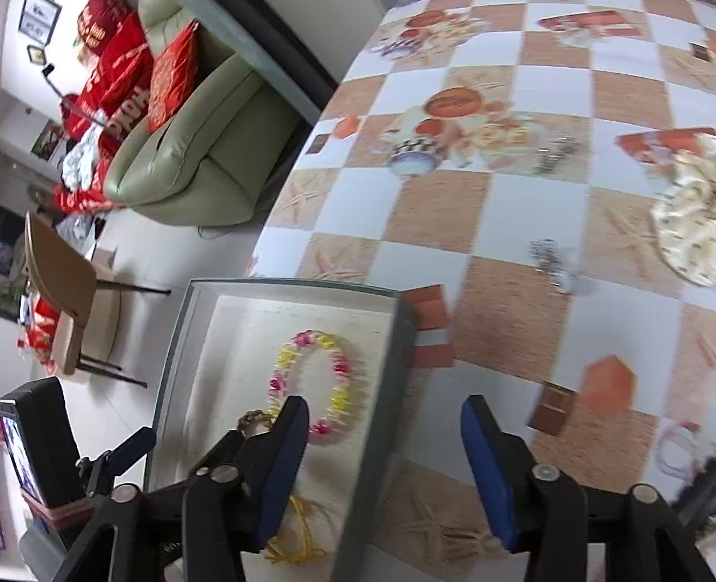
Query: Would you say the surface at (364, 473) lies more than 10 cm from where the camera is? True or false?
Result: True.
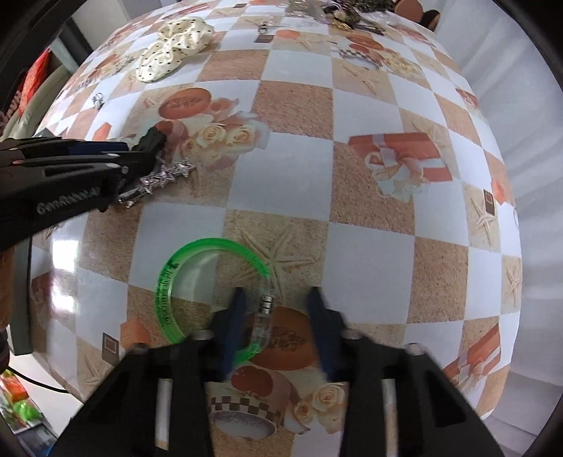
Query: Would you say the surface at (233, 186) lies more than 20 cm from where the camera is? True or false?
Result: False.
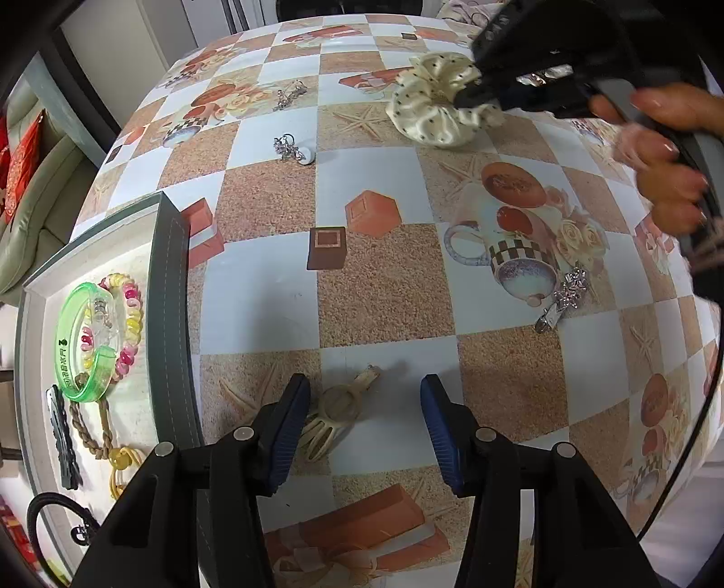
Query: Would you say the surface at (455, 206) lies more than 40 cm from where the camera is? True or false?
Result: False.
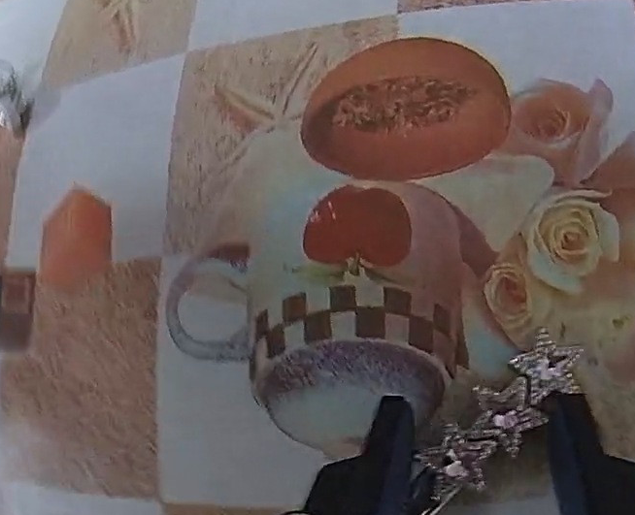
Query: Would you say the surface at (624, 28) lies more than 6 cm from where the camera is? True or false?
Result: True.
